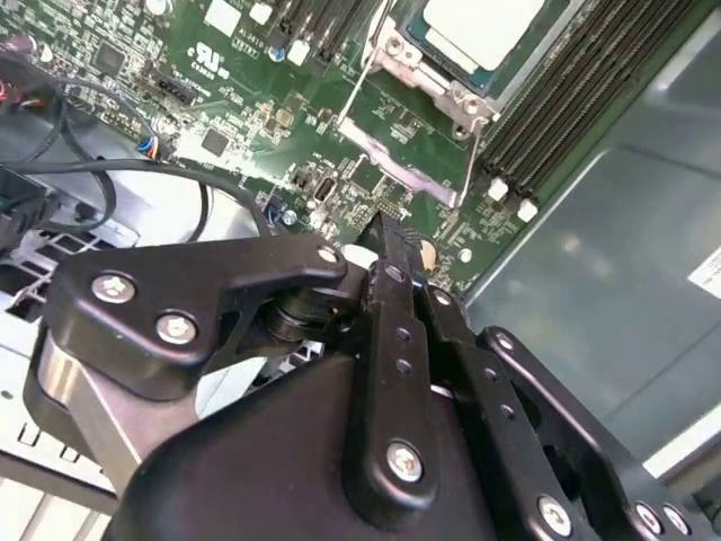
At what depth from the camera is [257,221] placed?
216mm

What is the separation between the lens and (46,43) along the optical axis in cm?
20.5

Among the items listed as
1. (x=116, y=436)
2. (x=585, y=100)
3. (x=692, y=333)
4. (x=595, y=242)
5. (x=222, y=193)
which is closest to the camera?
(x=116, y=436)

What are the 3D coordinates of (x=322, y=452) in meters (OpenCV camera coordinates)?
(-0.006, 0.028, 0.068)

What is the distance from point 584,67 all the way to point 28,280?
279 millimetres

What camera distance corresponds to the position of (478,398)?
0.088 metres

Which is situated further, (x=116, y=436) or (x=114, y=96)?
(x=114, y=96)

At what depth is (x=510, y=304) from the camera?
0.230 m

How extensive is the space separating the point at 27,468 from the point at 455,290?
0.775ft

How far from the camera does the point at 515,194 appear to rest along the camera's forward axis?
0.746 feet

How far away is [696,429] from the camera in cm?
11.6

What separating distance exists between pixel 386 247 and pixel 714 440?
0.104 meters

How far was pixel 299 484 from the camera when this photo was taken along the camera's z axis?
6.2 cm

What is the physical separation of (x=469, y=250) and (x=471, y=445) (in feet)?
0.603

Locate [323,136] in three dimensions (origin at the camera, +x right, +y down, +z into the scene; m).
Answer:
(-0.018, -0.066, 0.228)

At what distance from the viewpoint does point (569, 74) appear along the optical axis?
216 millimetres

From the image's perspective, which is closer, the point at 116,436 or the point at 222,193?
the point at 116,436

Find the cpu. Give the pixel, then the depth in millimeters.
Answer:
(484, 27), 200 millimeters
